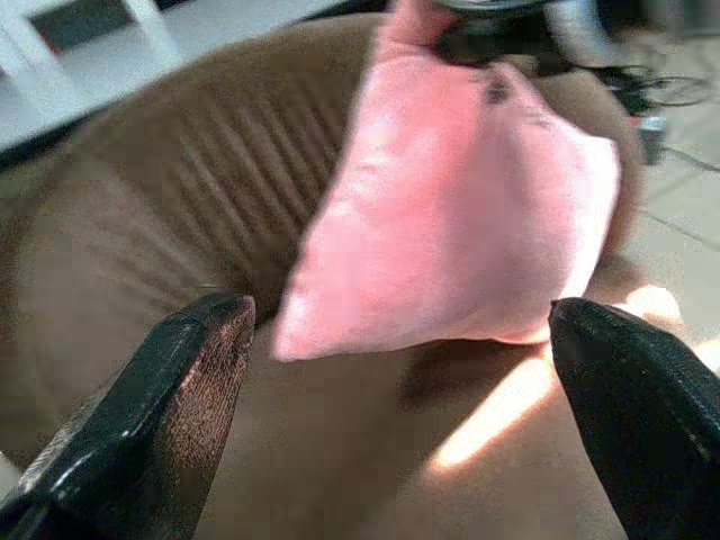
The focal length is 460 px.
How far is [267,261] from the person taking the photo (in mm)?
655

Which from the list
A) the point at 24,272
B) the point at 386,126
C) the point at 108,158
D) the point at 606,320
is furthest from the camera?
the point at 108,158

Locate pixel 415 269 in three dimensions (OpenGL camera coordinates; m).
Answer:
(0.041, 0.000, -0.365)

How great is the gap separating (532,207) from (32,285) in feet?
1.615

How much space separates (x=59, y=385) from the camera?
0.454 metres

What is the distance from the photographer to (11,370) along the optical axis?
436 millimetres

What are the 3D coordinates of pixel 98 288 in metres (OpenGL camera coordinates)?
(-0.298, -0.021, -0.512)

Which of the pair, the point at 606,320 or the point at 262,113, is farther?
the point at 262,113

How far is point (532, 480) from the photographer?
1.421 ft

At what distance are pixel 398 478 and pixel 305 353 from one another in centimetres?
18.2

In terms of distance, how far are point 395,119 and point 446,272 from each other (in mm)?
126

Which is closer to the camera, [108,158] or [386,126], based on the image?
[386,126]

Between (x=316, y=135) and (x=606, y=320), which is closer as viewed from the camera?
(x=606, y=320)

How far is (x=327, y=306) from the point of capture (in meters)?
0.361

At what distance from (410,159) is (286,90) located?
13.12 inches

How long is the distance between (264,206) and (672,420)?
1.972 ft

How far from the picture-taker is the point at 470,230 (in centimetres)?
37.0

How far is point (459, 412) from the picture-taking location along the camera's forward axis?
48.7 cm

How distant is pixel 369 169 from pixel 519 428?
30.7 cm

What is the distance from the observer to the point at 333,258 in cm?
35.5

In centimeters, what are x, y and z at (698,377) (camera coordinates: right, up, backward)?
(4.9, -1.6, -6.6)

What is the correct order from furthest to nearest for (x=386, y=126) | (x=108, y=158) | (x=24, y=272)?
(x=108, y=158) > (x=24, y=272) > (x=386, y=126)

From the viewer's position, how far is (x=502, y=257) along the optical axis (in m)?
0.384
